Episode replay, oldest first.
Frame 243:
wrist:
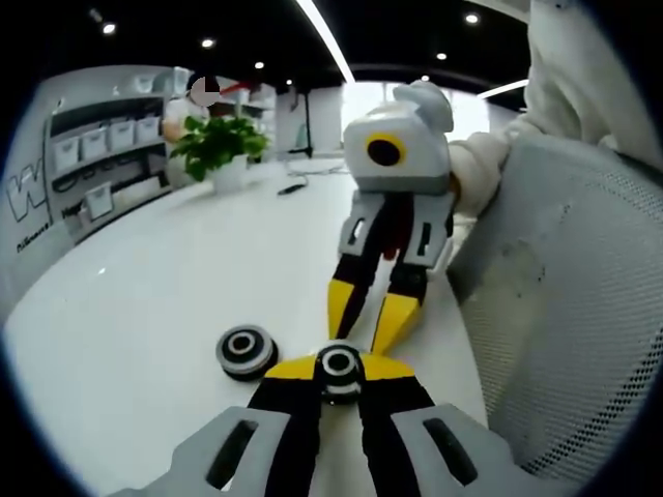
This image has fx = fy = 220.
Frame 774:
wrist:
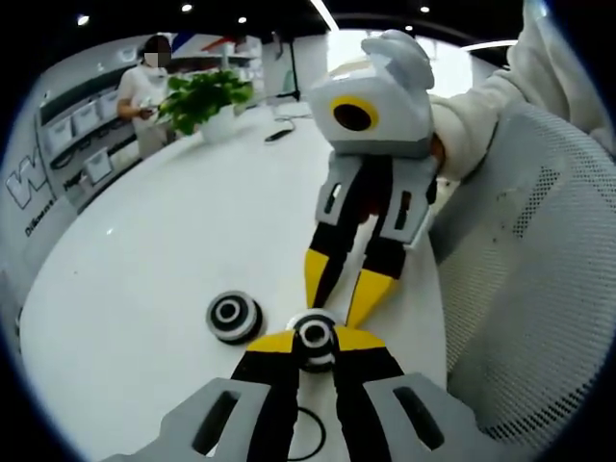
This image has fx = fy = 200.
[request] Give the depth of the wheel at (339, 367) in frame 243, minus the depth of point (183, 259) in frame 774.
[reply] -88 mm
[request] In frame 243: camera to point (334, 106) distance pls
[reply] around 4300 mm
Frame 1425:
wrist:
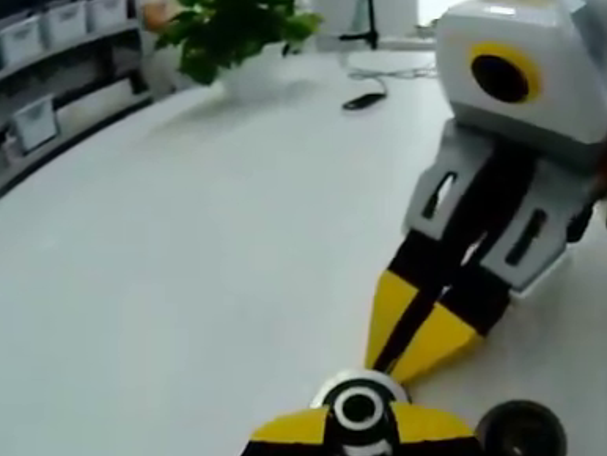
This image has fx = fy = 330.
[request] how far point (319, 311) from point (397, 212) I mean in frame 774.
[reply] around 84 mm
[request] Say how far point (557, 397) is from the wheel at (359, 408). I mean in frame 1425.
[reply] around 100 mm
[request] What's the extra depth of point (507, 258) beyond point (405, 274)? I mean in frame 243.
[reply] around 37 mm
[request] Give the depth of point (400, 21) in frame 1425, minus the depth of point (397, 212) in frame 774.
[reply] 3977 mm
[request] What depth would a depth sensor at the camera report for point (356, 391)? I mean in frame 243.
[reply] around 106 mm
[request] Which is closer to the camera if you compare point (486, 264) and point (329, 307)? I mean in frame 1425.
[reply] point (486, 264)
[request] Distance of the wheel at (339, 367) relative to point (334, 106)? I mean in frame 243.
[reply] around 5458 mm
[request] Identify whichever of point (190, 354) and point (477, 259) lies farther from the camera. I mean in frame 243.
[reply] point (477, 259)
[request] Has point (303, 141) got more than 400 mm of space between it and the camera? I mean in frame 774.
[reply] yes
